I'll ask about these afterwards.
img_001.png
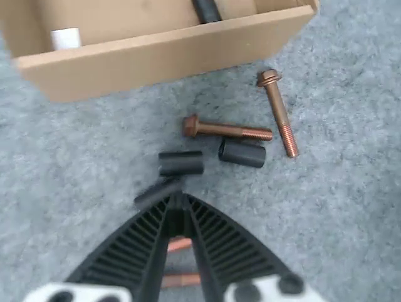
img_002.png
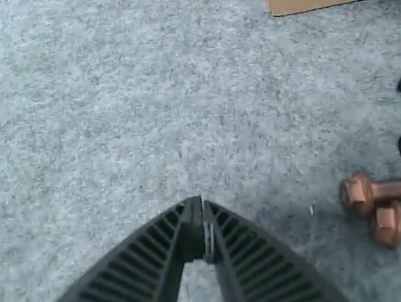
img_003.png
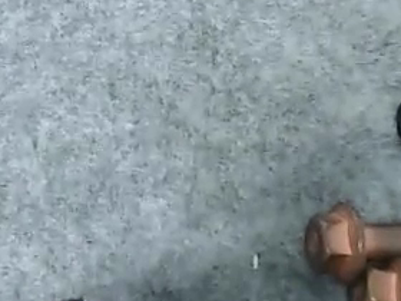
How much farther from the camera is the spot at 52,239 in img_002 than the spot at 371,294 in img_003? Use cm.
4.5 centimeters
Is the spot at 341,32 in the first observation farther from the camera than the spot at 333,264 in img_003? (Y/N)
Y
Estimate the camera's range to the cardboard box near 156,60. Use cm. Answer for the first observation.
Roughly 19.0 centimeters
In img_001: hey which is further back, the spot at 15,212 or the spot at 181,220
The spot at 15,212
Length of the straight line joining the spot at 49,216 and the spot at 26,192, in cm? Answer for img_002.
Roughly 2.1 centimeters
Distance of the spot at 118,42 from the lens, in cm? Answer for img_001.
Roughly 16.5 centimeters
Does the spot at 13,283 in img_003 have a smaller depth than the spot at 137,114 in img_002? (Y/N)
Y
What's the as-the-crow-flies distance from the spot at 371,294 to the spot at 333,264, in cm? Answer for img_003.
Roughly 1.2 centimeters
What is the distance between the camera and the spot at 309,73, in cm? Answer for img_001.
Roughly 25.4 centimeters
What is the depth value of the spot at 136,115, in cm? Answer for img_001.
Roughly 22.7 centimeters
